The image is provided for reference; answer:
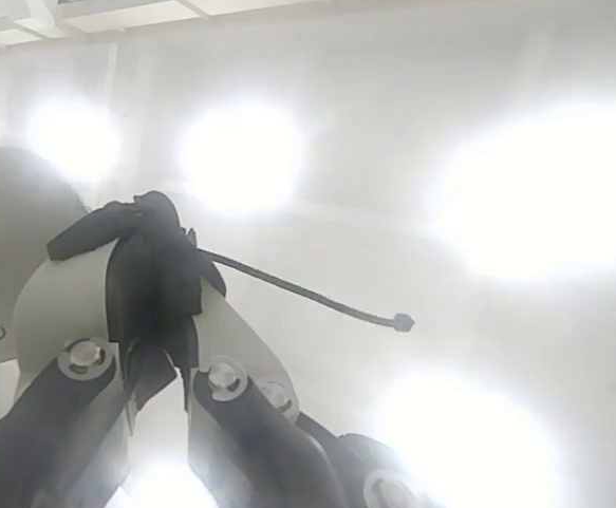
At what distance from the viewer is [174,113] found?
16.607ft

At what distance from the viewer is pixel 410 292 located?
4.725m

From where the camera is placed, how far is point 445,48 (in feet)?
14.660

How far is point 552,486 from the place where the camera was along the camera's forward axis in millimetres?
4680

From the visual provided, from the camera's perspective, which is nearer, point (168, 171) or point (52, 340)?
point (52, 340)

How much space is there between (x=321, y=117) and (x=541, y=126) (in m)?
1.681

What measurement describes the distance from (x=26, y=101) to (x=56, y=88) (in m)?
0.458

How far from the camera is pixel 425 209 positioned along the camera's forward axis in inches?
181.54

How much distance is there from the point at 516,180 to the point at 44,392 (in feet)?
15.542

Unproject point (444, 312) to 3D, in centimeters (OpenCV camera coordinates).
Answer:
(107.9, 51.8, 473.1)

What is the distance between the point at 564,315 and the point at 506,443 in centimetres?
119.0

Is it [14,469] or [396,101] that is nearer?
[14,469]

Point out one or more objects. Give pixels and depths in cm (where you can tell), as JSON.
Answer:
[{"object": "zip tie", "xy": [301, 287]}, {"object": "black wrap", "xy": [133, 229], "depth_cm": 10.8}]

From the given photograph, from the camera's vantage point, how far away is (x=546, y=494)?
4.688 metres

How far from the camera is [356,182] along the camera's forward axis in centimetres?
469.0

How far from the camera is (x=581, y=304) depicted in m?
4.626

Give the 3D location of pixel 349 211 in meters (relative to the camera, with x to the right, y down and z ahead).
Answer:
(0.292, -0.395, 4.726)

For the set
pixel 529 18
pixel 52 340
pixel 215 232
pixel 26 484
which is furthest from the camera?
pixel 215 232
